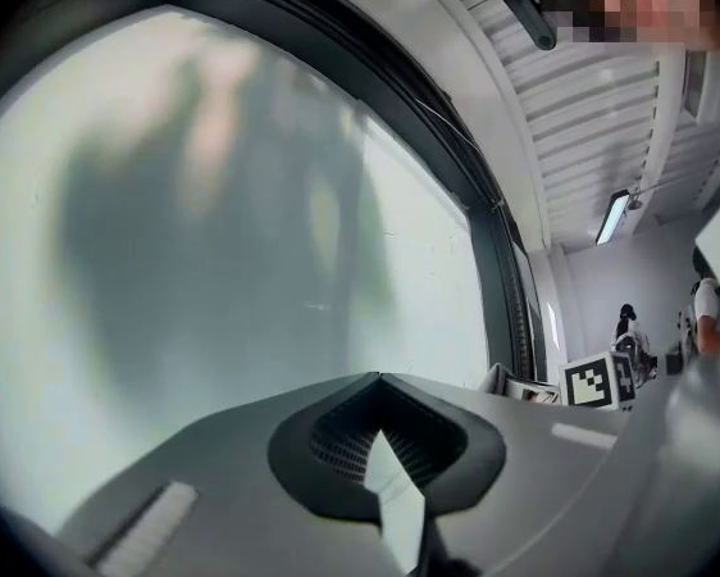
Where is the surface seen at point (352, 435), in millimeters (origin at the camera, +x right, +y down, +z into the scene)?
(-4, 72, 83)

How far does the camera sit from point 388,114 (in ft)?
0.833

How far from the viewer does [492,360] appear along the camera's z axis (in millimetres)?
375

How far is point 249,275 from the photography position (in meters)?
0.131

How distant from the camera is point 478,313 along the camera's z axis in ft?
1.317

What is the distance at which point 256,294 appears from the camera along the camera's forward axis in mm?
132

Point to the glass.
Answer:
[220, 235]

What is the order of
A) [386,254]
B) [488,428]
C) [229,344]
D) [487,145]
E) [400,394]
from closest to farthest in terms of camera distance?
[488,428] < [400,394] < [229,344] < [386,254] < [487,145]

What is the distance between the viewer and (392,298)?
22.3 centimetres

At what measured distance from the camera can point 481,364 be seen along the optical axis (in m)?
0.363

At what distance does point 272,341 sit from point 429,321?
0.211m

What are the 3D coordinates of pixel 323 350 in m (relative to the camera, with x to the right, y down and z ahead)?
(-0.031, 0.052, 0.157)

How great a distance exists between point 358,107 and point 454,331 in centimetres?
42.2

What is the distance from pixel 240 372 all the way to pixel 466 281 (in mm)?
427

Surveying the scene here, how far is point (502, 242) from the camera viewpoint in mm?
416

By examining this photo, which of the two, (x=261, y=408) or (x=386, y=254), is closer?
(x=261, y=408)

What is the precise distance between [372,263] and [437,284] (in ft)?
0.474

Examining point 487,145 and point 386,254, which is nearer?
point 386,254
